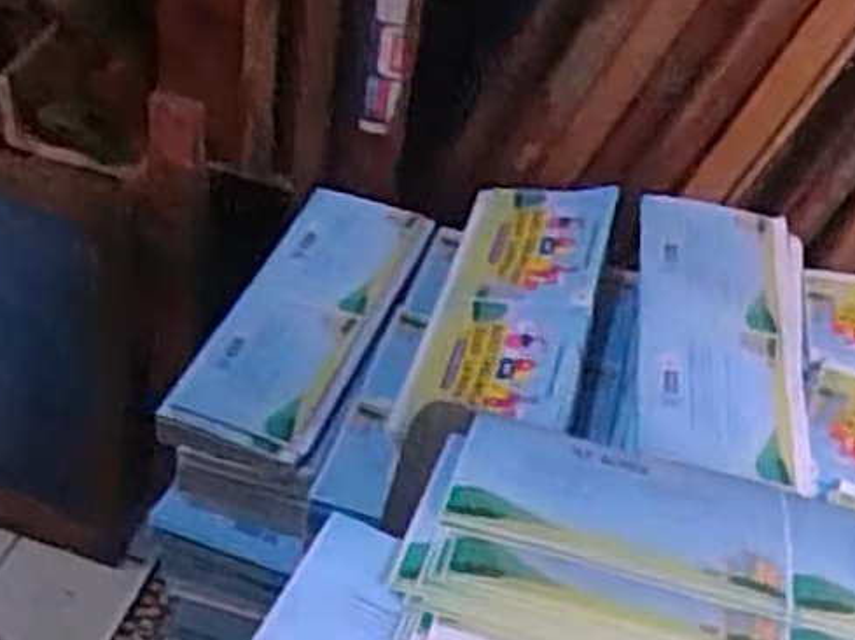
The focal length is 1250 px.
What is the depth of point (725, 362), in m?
0.912
